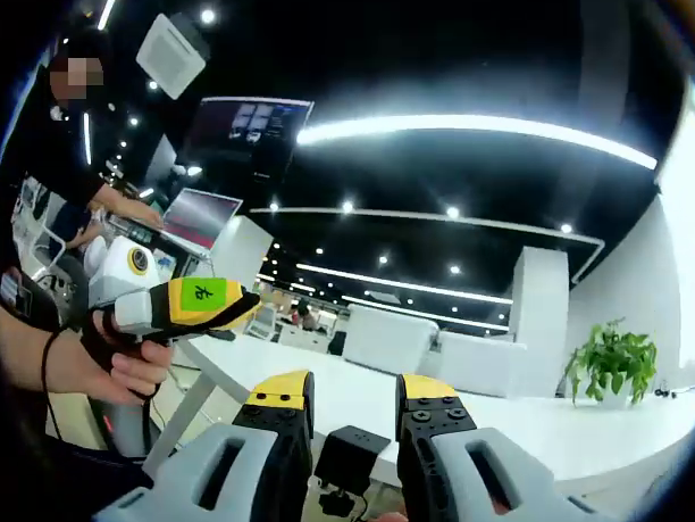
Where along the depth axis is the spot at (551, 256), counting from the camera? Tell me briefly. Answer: 2.55 metres.
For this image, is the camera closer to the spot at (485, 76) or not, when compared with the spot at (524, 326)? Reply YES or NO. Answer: YES
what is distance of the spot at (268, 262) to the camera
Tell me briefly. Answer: Maybe 6.06 metres.
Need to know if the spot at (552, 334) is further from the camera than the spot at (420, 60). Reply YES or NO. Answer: YES
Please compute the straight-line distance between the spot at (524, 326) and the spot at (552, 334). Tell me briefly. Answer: That's roughly 0.46 metres.
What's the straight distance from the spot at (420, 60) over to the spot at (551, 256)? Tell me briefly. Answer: That's roughly 3.08 metres.
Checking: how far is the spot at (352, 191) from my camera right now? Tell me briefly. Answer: It's 3.57 metres away.
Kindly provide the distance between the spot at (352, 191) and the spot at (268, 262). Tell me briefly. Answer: Approximately 3.46 metres.
